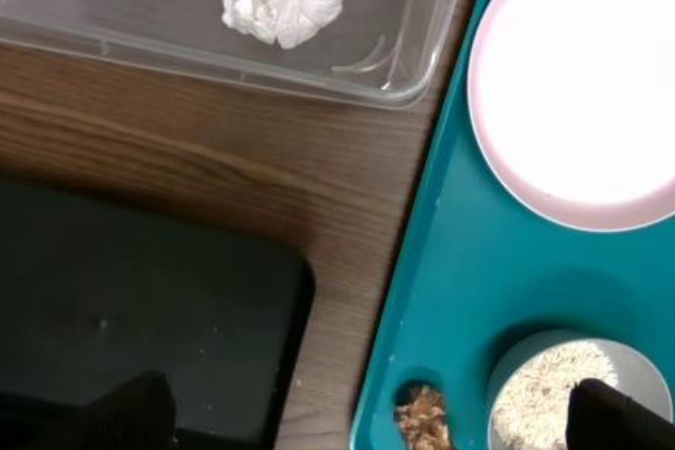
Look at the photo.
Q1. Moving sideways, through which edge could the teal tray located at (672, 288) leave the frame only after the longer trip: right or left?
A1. left

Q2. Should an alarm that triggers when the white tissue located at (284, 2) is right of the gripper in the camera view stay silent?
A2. yes

